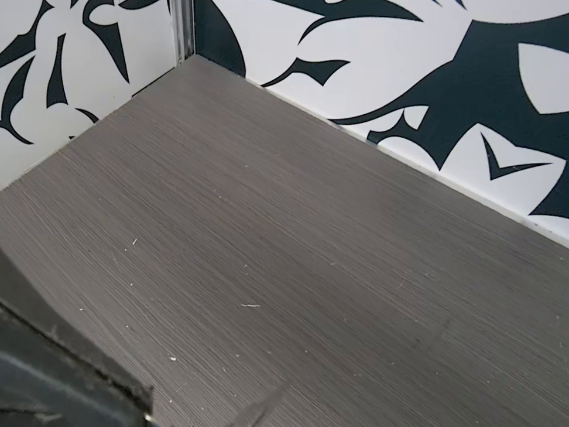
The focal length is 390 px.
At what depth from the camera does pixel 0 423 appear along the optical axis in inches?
3.21

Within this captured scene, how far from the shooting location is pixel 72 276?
48.0 cm

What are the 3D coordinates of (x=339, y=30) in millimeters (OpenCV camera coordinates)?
(68, -252, 677)

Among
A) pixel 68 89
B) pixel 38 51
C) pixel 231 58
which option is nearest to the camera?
pixel 38 51

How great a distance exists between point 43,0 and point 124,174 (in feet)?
0.90

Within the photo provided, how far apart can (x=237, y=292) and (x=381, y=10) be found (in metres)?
0.41

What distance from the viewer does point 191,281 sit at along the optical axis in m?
0.50

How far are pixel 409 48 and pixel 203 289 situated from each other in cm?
41.7

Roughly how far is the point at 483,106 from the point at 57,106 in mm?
658

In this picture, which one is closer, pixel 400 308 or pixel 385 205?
pixel 400 308

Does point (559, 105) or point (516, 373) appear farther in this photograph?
point (559, 105)

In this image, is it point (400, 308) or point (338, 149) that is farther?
point (338, 149)

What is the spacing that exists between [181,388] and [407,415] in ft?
0.80

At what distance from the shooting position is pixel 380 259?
569mm

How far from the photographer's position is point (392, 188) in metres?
0.65

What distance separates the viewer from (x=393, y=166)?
683mm

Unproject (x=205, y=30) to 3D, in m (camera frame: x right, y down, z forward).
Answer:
(-0.165, -0.338, 0.822)

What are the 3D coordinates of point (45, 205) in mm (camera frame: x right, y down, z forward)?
(-370, -16, 549)

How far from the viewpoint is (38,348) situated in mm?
74

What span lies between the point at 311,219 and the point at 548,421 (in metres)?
0.32

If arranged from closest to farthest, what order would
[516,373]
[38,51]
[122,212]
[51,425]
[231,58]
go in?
[51,425] < [516,373] < [122,212] < [38,51] < [231,58]

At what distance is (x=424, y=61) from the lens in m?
0.63

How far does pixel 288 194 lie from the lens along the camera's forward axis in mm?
621
